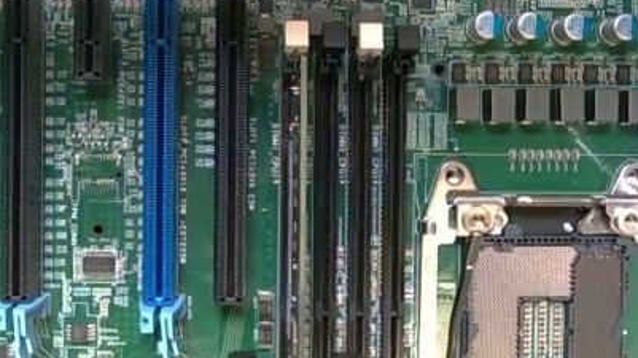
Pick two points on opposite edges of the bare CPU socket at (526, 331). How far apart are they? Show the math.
Real size: about 4.7 cm
Endpoints: (467, 330), (619, 334)
Size in pixels = sqrt((619 - 467)^2 + (334 - 330)^2) = 152 px
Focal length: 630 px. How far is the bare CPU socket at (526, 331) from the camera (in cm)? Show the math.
Depth = focal length * real size / size in pixels = 630 * 4.7 / 152 = 19.5 cm
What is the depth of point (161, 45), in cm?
18.0
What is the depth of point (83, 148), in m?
0.188
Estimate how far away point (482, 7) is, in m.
0.190
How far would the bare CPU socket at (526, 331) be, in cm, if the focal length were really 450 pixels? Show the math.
Depth = focal length * real size / size in pixels = 450 * 4.7 / 152 = 13.9 cm
